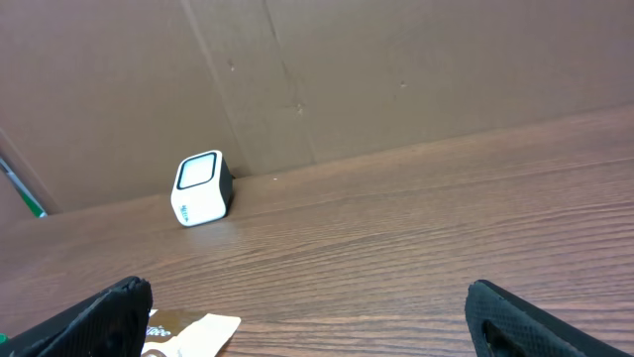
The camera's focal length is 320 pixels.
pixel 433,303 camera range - 29.4 cm
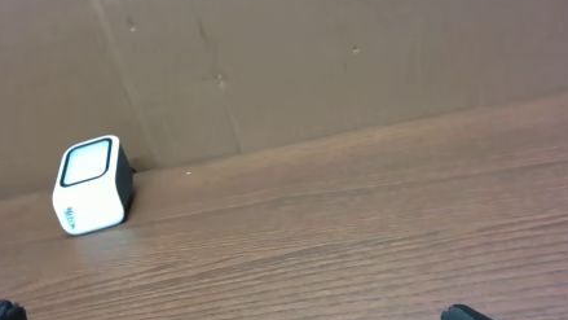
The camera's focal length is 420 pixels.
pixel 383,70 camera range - 59.3 cm
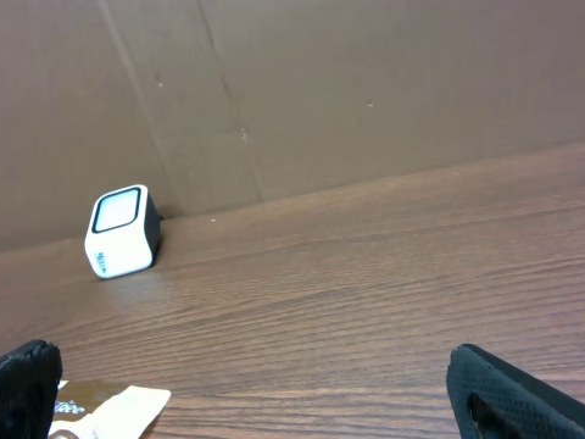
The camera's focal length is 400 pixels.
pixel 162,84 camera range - 58.8 cm
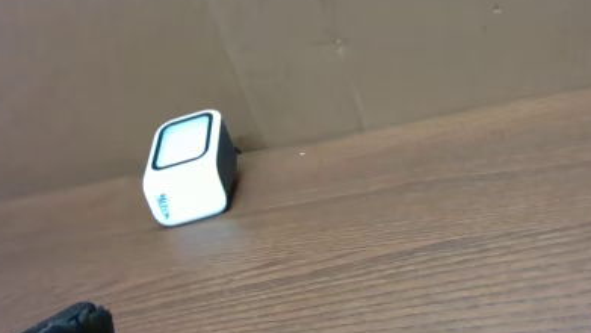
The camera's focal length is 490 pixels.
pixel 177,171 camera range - 57.4 cm
